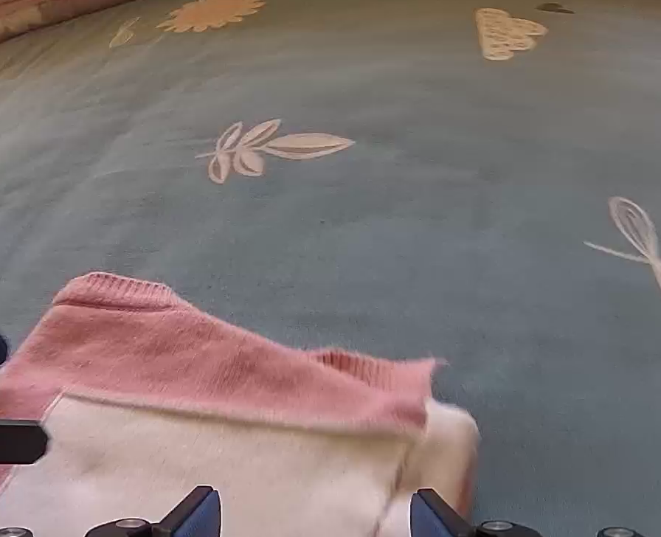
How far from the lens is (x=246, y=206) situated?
0.40 meters

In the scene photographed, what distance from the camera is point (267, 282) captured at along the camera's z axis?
343 mm

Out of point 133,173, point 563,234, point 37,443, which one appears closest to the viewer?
point 37,443

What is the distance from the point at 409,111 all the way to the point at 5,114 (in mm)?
549

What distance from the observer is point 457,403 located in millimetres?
266

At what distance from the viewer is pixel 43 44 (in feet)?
2.73

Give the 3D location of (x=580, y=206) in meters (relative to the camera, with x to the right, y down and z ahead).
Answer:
(0.171, -0.048, 0.350)

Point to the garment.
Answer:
(234, 470)

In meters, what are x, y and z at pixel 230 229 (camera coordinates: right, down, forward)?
(-0.070, -0.029, 0.385)

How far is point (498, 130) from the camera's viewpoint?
1.374ft

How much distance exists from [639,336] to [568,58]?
0.34 metres

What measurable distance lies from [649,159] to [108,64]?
0.64 m

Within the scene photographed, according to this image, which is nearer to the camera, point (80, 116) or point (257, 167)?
point (257, 167)

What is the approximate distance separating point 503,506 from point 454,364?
8.1cm

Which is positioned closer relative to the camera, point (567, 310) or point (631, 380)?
point (631, 380)

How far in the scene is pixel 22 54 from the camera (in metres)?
0.83

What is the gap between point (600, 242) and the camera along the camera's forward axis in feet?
1.07

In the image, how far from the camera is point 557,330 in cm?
28.6
